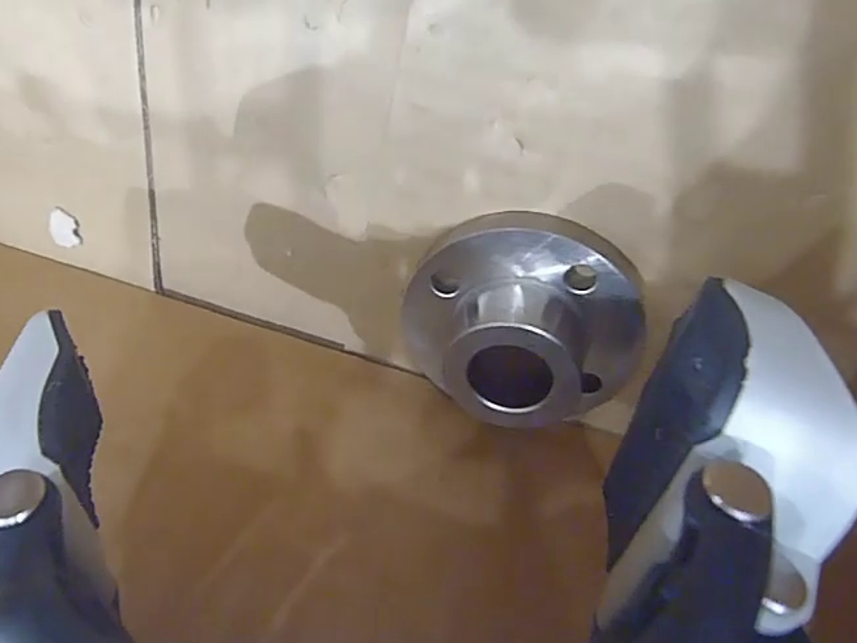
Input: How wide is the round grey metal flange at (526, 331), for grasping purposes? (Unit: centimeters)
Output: To fit around the round grey metal flange at (526, 331), the fingers should spread 6.1 centimeters.
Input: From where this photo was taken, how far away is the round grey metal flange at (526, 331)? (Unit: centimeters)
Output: The depth of the round grey metal flange at (526, 331) is 14.6 centimeters.
